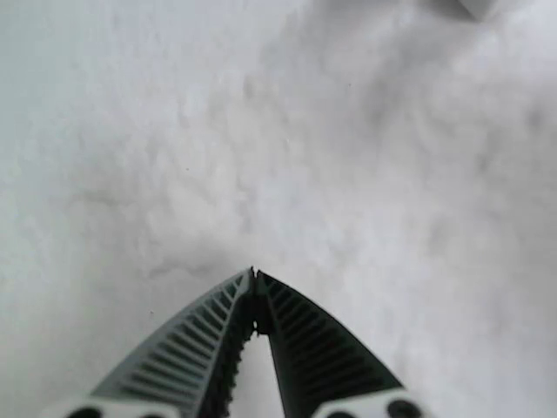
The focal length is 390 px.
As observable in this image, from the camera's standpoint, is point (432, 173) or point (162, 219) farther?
point (162, 219)

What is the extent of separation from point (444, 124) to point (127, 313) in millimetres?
155

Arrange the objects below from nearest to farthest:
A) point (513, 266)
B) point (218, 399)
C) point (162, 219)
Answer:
1. point (218, 399)
2. point (513, 266)
3. point (162, 219)

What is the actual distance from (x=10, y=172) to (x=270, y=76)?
14.3 cm

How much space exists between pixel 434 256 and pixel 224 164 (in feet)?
0.31

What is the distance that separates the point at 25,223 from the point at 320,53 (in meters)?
0.16

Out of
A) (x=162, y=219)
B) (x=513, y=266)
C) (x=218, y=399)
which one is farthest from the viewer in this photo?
(x=162, y=219)

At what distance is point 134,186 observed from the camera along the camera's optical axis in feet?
0.60

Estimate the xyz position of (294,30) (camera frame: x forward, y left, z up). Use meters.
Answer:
(0.171, -0.007, 0.078)

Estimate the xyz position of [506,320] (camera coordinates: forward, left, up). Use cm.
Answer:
(13.9, -8.0, -3.9)

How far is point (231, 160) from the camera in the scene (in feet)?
0.56

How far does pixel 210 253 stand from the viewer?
0.17m

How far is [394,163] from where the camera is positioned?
0.15 m

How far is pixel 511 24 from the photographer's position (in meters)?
0.15

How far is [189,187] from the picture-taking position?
0.577ft

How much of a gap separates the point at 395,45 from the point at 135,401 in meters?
0.15

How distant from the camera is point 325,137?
163 millimetres

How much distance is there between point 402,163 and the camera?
0.15 meters

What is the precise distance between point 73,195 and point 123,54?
7.3 centimetres

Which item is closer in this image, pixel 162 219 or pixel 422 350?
pixel 422 350

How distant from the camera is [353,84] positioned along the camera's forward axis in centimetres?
16.2

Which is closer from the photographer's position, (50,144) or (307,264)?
(307,264)

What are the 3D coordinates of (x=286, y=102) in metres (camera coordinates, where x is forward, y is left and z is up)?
(0.168, -0.003, 0.046)
